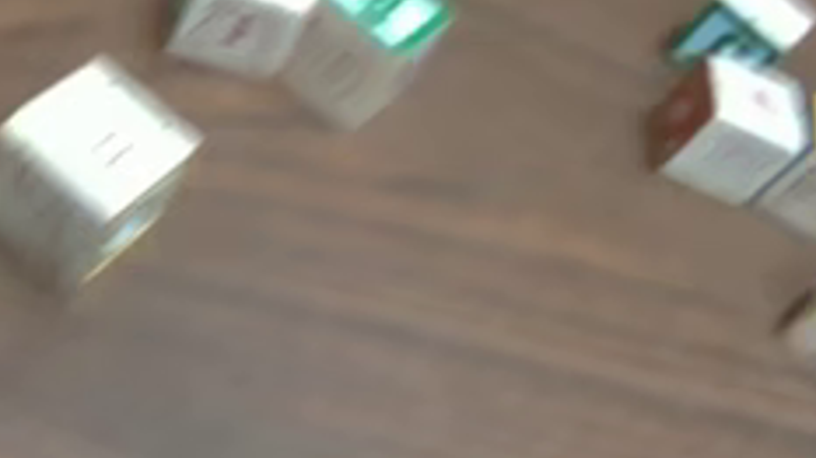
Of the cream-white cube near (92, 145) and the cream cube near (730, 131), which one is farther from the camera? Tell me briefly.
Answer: the cream cube
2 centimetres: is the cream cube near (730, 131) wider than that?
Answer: Yep
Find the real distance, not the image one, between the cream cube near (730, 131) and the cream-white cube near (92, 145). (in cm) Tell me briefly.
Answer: 20.5 centimetres
